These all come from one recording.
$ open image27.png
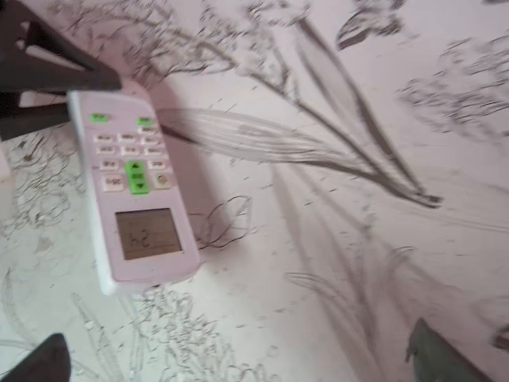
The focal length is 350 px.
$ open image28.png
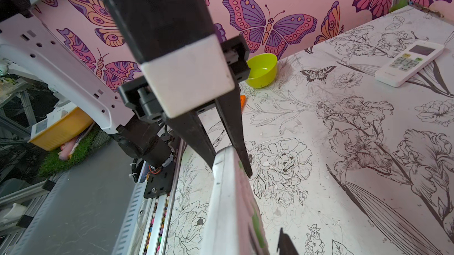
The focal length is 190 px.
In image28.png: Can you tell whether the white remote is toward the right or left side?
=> right
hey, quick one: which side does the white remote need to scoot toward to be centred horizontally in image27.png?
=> right
